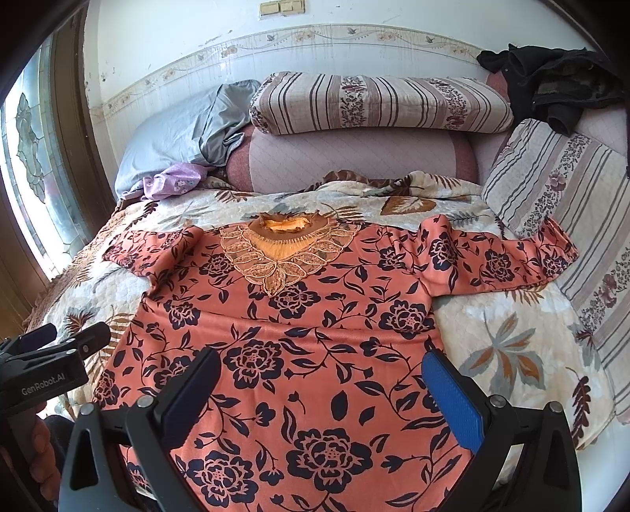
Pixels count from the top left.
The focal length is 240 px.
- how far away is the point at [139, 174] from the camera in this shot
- Roughly 64.3 centimetres.
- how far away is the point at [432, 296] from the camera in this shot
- Roughly 32.3 centimetres.
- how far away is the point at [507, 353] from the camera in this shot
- Roughly 24.5 centimetres.
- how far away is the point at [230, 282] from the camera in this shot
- Roughly 38.7 centimetres.
